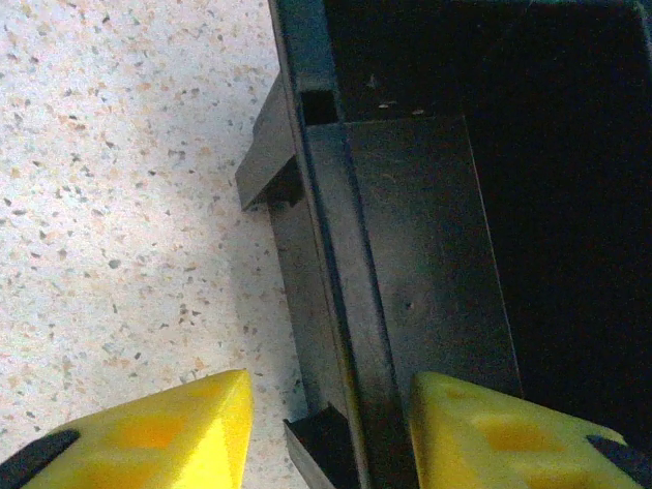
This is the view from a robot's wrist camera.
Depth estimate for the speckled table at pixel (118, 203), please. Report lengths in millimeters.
134 mm
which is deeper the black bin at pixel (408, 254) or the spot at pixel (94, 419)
the black bin at pixel (408, 254)
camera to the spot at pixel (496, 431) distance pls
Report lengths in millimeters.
70 mm
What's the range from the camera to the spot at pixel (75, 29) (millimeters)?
136 mm
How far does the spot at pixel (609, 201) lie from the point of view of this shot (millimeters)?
126 mm
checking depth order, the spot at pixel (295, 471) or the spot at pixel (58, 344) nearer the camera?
the spot at pixel (58, 344)
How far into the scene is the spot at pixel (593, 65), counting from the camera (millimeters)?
121 mm
